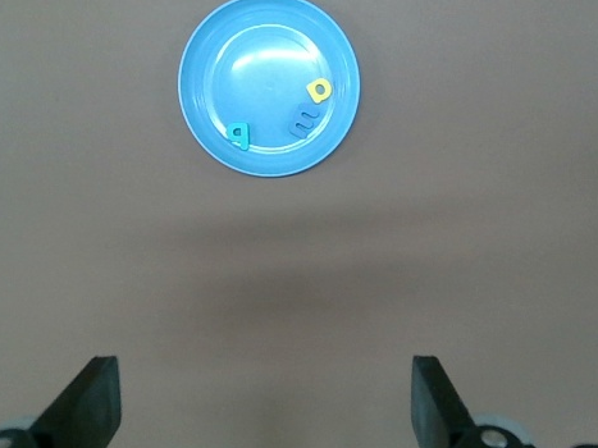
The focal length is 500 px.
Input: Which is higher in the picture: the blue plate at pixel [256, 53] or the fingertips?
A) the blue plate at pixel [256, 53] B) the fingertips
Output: A
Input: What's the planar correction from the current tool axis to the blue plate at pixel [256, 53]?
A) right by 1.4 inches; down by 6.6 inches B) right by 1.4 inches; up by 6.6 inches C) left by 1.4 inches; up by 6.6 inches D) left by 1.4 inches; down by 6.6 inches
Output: C
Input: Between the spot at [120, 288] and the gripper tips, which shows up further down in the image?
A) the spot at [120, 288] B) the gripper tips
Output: B
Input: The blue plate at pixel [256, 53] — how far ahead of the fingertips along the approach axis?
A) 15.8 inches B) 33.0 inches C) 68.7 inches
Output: A
